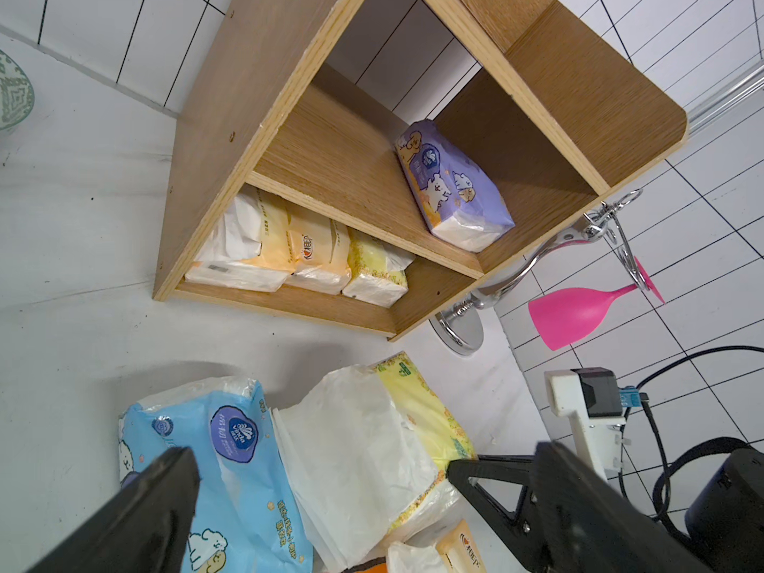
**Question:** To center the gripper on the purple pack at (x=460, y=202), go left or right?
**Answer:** For the purple pack at (x=460, y=202), it's right.

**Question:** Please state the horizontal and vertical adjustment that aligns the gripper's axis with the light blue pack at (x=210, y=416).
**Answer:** Move 4.3 in to the left and 5.5 in down.

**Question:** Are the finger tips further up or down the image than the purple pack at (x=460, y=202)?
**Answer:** The finger tips are further down in the image.

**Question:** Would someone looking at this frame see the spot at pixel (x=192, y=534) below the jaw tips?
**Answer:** Yes.

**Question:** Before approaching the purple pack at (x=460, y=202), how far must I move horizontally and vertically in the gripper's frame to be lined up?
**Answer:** In the gripper's own frame, pointing the fingers straight at the purple pack at (x=460, y=202) calls for a shift of 4.3 in to the right and 1.3 in down.

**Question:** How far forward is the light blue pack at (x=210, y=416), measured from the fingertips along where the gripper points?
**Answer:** Around 5.1 in forward.

